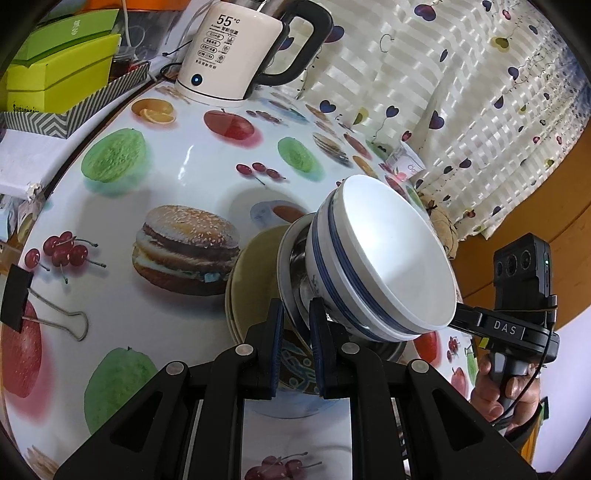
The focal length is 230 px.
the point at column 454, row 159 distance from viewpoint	66.3 cm.
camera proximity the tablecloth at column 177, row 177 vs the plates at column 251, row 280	The plates.
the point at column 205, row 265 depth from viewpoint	18.0 cm.
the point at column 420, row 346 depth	27.5 cm.
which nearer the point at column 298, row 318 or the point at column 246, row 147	The point at column 298, row 318.
